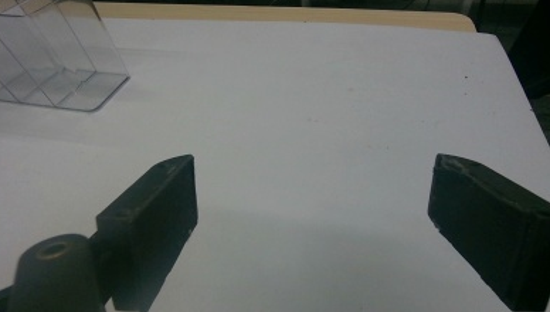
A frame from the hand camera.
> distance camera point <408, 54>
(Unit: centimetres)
29.0 cm.
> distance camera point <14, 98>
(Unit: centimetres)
28.9 cm.
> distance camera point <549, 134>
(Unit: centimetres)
107.2 cm.
